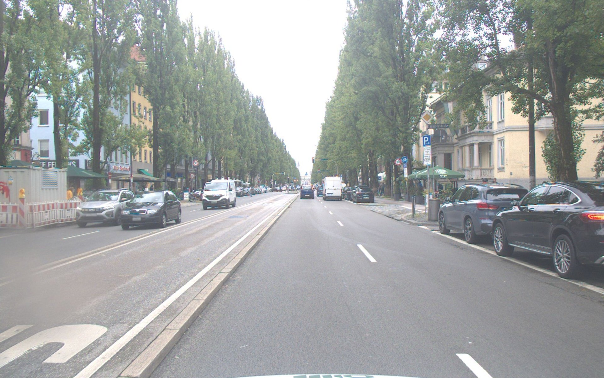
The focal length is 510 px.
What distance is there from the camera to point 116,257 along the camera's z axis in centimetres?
1045

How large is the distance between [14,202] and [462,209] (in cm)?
1759

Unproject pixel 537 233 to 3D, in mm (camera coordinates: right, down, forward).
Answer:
(4455, 885, 9833)

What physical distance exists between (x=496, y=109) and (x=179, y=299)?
136 ft

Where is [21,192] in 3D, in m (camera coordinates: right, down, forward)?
(-11.12, 0.24, 19.82)

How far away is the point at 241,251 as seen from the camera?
1117cm

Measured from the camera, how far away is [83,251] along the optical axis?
12.6m

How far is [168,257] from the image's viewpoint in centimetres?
1018

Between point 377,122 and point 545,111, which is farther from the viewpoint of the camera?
point 377,122

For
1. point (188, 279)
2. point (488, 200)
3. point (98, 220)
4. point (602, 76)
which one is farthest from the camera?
point (602, 76)

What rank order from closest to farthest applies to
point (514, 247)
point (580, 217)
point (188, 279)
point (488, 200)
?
point (188, 279)
point (580, 217)
point (514, 247)
point (488, 200)

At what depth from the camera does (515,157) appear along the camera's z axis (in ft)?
133

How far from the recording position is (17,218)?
19984 millimetres

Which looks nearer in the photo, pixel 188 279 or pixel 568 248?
pixel 188 279

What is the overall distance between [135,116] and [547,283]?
53.6 meters

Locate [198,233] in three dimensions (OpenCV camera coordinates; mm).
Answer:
(-3208, 1358, 15111)

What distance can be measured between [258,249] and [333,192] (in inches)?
1712

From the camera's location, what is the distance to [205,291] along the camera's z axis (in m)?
6.96

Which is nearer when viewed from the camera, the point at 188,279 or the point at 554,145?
the point at 188,279

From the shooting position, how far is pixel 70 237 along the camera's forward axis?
16818 mm

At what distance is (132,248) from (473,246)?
8537mm

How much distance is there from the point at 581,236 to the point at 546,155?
12644 mm

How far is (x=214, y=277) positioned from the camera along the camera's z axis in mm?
8037
